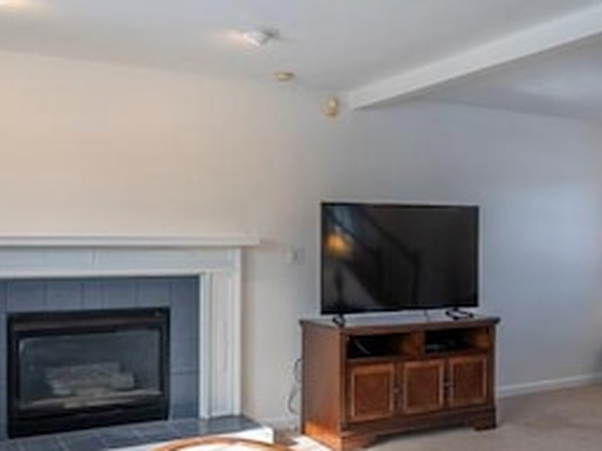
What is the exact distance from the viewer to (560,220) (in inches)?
238

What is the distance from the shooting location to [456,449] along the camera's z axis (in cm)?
428

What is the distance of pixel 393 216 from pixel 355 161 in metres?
0.54

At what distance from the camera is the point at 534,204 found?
19.4ft

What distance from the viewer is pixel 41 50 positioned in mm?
4035

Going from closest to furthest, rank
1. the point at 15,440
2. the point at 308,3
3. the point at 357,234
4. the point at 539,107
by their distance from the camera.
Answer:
the point at 308,3
the point at 15,440
the point at 357,234
the point at 539,107

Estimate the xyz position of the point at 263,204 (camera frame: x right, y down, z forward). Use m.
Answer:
(-0.25, -0.13, 4.76)

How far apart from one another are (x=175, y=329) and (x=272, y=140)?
139cm

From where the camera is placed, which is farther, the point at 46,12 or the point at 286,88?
the point at 286,88

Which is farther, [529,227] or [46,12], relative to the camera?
[529,227]

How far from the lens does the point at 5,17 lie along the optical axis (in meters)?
3.43

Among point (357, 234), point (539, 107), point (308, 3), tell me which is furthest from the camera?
point (539, 107)

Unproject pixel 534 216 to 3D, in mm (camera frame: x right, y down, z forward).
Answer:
(1912, -69, 5900)

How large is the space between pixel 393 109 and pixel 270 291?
162 cm

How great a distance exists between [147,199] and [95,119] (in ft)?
1.83

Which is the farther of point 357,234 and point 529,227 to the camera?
point 529,227

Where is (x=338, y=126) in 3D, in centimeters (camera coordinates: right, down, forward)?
(26, -68, 505)

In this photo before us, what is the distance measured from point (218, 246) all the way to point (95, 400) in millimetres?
1183

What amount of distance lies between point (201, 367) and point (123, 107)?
1661mm

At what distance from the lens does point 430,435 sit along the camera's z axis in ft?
15.1

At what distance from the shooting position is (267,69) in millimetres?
4388

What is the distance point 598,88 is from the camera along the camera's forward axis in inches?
194

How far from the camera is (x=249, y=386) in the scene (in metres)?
4.68
